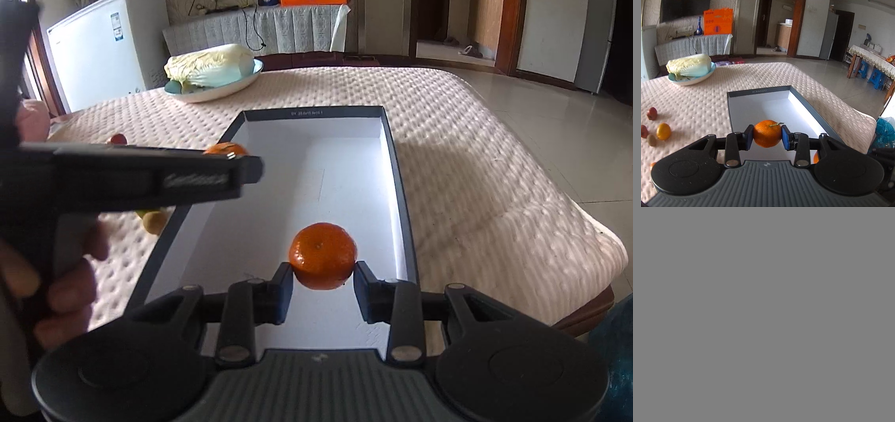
<question>Say the depth of the bed at [771, 74]. Report lengths in cm.</question>
<answer>approx. 47cm</answer>
<question>Which object has the greater depth, the open grey box at [759, 91] or the orange carton at [718, 21]?</question>
<answer>the orange carton</answer>
<question>Can you tell if the napa cabbage at [689, 65] is closer to the camera than the spot at [780, 17]? Return a boolean.</question>
<answer>true</answer>
<question>how far away is the spot at [780, 113] from the camera in this shot
Report lengths in cm.</question>
<answer>approx. 29cm</answer>
<question>Need to know the nearer one: the spot at [858, 109] or the spot at [804, 28].</question>
<answer>the spot at [858, 109]</answer>
